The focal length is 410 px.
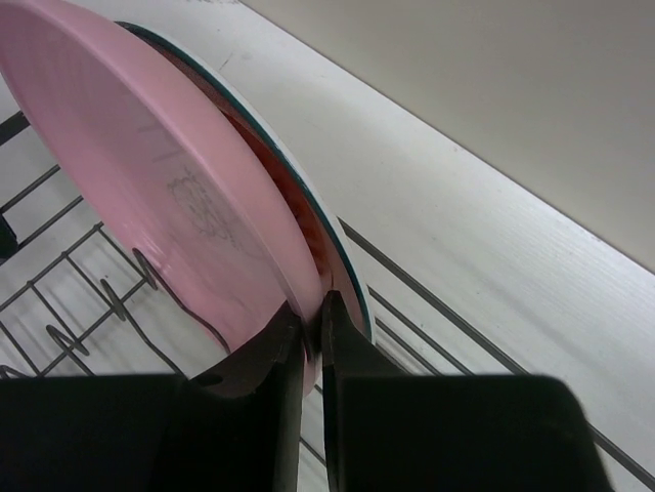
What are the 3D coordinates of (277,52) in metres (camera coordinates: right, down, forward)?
(-0.049, -0.186, 0.382)

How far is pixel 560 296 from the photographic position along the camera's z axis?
0.985ft

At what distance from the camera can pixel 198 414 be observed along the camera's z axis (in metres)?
0.04

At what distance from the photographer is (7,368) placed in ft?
0.95

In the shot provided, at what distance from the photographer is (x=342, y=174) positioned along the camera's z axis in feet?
1.11

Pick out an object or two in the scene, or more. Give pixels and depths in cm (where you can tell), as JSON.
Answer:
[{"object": "teal-rimmed plate", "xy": [312, 231], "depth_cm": 13.1}, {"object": "pink plate", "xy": [133, 154]}]

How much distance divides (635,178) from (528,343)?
12.9cm

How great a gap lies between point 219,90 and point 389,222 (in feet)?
0.73

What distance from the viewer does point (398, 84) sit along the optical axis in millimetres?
346

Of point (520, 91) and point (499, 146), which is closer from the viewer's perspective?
point (520, 91)

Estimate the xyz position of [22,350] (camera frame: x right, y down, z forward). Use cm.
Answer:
(-22.7, 7.5, 29.5)

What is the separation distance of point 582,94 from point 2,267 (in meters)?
0.43

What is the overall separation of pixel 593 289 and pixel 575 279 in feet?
0.05

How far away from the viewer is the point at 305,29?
37.5 cm

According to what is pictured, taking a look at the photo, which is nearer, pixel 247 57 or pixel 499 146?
pixel 499 146

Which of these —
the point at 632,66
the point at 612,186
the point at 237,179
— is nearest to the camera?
the point at 237,179

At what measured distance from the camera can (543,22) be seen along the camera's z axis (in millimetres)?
218

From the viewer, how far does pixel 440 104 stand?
12.90 inches
